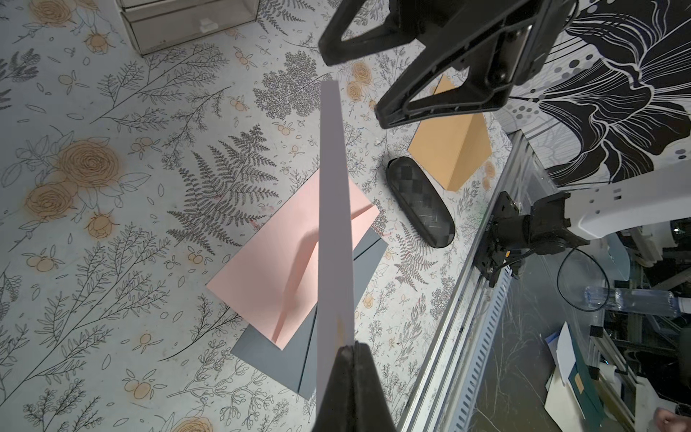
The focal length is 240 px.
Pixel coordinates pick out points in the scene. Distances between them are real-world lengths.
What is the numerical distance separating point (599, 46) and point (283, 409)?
796 millimetres

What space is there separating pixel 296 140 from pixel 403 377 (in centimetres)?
36.0

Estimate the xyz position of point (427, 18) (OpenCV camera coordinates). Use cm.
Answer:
(5.4, -12.9, 16.8)

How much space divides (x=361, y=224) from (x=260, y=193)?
0.147m

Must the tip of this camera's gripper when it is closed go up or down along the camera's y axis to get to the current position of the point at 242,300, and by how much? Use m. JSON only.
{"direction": "down", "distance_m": 0.037}

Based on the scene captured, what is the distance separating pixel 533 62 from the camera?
0.129 metres

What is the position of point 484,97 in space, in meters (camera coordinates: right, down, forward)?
(0.079, -0.065, 0.142)

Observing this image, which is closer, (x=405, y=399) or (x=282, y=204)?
(x=282, y=204)

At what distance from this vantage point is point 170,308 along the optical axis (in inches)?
9.53

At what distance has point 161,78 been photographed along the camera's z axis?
266mm

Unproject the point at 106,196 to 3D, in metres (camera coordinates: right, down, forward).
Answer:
(-0.231, -0.019, 0.231)

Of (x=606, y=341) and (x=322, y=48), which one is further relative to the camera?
(x=606, y=341)

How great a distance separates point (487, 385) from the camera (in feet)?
1.475

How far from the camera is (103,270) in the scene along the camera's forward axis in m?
0.222

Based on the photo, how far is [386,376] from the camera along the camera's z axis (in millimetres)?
352

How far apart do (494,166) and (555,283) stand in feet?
1.122

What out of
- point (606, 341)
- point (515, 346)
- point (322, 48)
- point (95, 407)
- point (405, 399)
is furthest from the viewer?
point (606, 341)

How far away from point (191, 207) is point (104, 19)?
0.643ft

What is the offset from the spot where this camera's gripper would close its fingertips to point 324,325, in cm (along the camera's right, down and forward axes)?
(-1.2, -0.2, 2.0)

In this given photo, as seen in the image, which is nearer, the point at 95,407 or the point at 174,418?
the point at 95,407

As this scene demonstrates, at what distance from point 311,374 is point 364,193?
0.786 ft

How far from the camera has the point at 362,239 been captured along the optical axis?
1.190 ft

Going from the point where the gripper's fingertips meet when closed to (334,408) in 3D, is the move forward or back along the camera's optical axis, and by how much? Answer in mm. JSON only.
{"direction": "back", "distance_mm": 32}

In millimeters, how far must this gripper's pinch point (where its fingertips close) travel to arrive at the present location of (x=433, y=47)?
130

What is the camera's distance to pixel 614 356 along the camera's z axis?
656 mm

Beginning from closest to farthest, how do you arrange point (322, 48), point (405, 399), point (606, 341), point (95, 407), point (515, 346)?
point (322, 48), point (95, 407), point (405, 399), point (515, 346), point (606, 341)

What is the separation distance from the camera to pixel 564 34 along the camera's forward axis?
493mm
